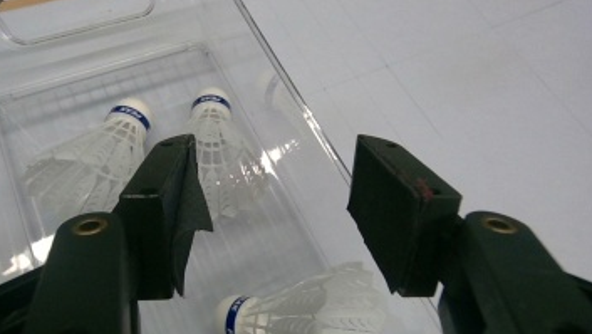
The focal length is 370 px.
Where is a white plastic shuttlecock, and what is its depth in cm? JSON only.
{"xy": [309, 328], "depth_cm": 13.0}
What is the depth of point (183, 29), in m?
0.280
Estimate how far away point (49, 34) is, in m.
0.264
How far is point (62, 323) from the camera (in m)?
0.054
